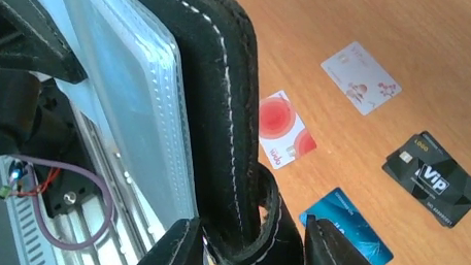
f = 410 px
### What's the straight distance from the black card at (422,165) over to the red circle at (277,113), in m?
Close to 0.166 m.

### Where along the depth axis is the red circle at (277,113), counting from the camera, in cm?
Roughly 48.0 cm.

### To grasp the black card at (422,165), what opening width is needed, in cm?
Around 5.6 cm across.

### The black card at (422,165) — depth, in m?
It's roughly 0.411 m from the lens.

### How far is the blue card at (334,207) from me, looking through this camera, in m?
I'd say 0.416 m.

